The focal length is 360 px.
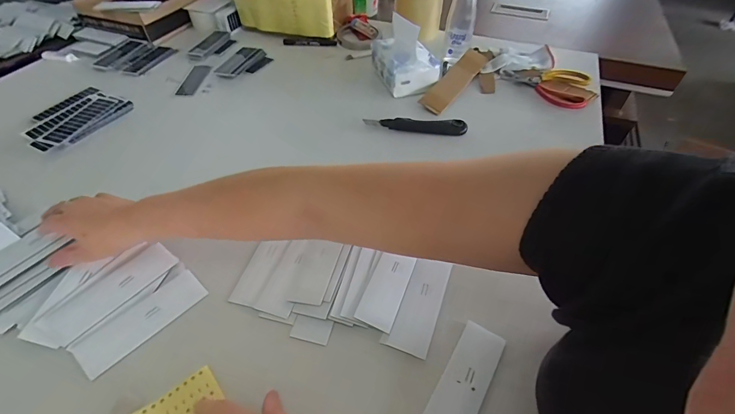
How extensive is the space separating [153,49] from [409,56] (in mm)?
626

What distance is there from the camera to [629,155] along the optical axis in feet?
0.702

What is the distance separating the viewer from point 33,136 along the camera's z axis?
0.610 m

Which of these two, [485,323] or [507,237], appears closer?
[507,237]

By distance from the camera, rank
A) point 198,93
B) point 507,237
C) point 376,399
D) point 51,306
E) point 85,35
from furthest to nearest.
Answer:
1. point 85,35
2. point 198,93
3. point 51,306
4. point 376,399
5. point 507,237

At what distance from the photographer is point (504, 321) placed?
0.414 metres

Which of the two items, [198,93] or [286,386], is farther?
[198,93]

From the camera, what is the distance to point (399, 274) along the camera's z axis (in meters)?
0.413

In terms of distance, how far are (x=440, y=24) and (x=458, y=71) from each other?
0.847 ft

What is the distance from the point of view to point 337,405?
0.369 m

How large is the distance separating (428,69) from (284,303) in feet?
1.733

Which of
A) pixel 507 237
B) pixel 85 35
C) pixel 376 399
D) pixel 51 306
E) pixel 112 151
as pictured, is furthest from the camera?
pixel 85 35

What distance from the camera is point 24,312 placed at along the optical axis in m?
0.415

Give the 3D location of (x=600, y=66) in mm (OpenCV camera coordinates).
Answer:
(559, -337, 872)

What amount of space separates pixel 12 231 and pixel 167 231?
263mm

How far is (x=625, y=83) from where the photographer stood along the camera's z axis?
871 mm

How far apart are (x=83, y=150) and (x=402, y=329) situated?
61.4cm

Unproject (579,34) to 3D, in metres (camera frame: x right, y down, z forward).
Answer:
(0.655, -0.532, 1.123)

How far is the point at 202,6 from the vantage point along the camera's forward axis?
2.973 ft

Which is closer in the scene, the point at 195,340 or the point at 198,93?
the point at 195,340

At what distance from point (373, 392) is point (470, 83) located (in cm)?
61.7

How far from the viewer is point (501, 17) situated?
40.32 inches

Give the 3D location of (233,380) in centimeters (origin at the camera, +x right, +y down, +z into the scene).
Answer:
(-13.9, 18.0, 37.8)
